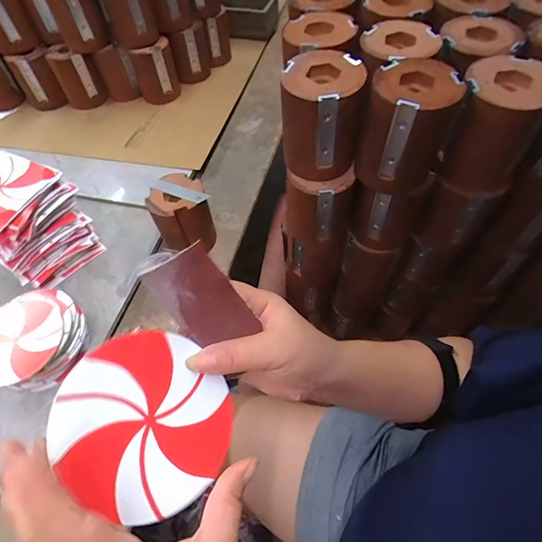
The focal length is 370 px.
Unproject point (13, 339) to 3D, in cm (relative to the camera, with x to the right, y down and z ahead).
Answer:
(-28.8, 7.7, 41.3)

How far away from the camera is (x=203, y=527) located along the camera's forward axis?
0.638ft

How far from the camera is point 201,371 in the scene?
0.23 meters

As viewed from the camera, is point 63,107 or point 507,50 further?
point 63,107

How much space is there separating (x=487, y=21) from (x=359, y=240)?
261 mm

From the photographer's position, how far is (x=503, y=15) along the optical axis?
383mm

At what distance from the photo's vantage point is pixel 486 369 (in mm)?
268

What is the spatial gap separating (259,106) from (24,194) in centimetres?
50.4

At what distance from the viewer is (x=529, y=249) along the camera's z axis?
44.3 centimetres

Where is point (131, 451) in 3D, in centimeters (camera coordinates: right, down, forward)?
(-7.7, 10.0, 20.5)

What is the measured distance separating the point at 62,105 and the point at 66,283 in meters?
0.44

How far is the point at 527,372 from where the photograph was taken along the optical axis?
0.773ft

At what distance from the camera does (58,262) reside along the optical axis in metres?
0.51

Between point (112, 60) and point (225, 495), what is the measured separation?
2.536 feet

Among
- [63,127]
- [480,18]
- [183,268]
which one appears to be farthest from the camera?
[63,127]

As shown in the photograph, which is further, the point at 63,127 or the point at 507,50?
the point at 63,127

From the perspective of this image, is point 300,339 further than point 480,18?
No

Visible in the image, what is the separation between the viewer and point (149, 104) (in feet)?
2.48

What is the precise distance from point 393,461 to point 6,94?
94.1cm

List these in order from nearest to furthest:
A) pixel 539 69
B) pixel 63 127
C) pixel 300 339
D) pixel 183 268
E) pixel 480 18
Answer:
pixel 183 268 < pixel 300 339 < pixel 539 69 < pixel 480 18 < pixel 63 127

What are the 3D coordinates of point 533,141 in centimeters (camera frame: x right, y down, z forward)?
(23.8, -11.8, 33.6)

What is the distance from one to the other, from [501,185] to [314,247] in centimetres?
21.6

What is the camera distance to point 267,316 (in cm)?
25.6
